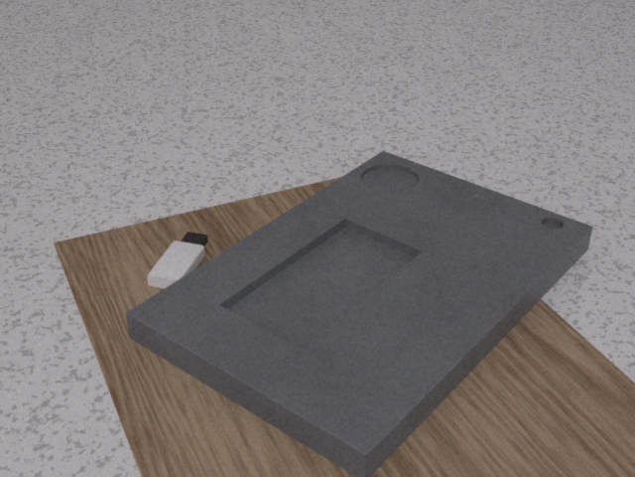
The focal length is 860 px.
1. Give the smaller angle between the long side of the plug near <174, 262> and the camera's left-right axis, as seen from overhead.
about 74 degrees
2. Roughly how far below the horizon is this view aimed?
about 34 degrees
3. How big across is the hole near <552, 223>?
about 0.5 in
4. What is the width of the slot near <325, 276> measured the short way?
about 2.0 in
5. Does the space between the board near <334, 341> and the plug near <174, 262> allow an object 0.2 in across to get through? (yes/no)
yes
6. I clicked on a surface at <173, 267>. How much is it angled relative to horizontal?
about 0 degrees
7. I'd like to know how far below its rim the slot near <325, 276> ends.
about 0.2 in
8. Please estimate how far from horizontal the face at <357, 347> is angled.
about 0 degrees
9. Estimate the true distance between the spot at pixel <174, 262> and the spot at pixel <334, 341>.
about 4.4 in
